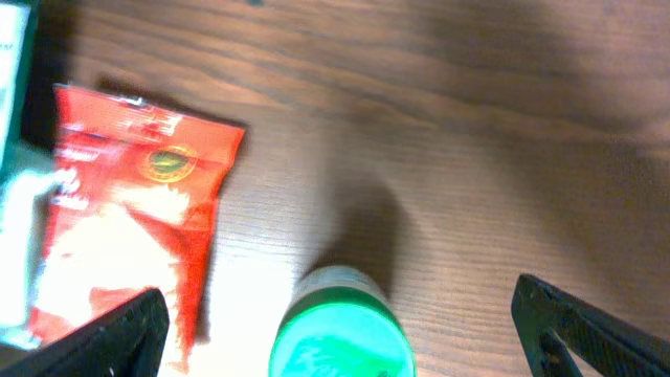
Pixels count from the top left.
Q: What's the straight-line gap from fingertip to the green-capped container near (340, 335)? In mm, please. Number only.
A: 52
